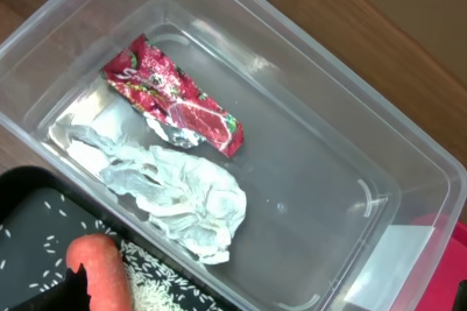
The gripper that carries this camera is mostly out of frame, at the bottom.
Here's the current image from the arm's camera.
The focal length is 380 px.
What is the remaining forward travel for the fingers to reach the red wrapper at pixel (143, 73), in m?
About 0.275 m
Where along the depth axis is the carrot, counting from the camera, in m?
About 0.283 m
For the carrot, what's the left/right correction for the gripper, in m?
Left: 0.134 m
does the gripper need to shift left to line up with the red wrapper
Yes
